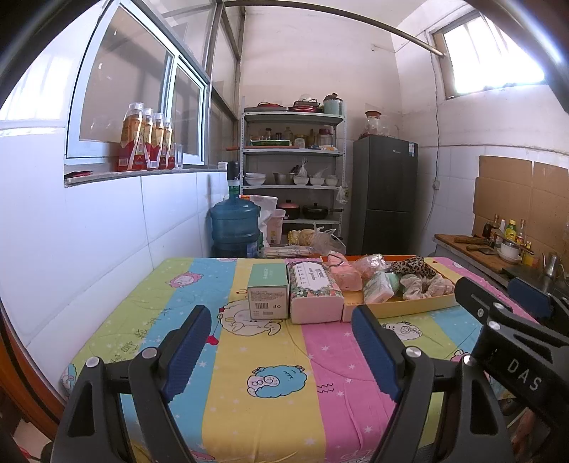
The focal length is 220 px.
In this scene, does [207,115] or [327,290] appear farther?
[207,115]

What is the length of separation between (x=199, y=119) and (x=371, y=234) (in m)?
1.77

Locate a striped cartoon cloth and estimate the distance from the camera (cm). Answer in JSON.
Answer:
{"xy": [266, 356], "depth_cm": 27.9}

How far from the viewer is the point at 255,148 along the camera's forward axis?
74.52 inches

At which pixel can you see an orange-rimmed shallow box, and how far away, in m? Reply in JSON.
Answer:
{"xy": [402, 309], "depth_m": 0.345}

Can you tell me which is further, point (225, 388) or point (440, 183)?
point (440, 183)

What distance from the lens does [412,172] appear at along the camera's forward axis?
1766mm

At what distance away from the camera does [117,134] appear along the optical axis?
1.354ft

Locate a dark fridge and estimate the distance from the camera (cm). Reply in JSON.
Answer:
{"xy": [386, 192], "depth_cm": 186.7}

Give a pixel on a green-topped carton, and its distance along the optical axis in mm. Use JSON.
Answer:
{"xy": [268, 289], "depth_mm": 339}

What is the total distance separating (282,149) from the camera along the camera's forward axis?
1.91m

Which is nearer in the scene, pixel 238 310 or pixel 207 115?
pixel 238 310

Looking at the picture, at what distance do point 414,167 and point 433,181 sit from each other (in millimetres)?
261

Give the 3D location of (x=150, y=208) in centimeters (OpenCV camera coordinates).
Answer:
(-37.3, -11.4, 52.8)

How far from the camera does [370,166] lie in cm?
179.2

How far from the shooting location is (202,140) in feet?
3.79

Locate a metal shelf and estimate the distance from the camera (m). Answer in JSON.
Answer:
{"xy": [293, 187], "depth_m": 2.039}

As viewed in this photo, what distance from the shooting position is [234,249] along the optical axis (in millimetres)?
1128

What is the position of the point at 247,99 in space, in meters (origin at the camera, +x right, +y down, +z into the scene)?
(-0.400, -1.691, 2.041)

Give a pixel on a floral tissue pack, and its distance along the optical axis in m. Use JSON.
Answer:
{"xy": [314, 289], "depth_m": 0.346}

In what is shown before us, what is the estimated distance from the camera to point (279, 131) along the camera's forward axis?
84.15 inches

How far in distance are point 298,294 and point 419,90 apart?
270.6 centimetres

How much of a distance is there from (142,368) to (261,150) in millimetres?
2084
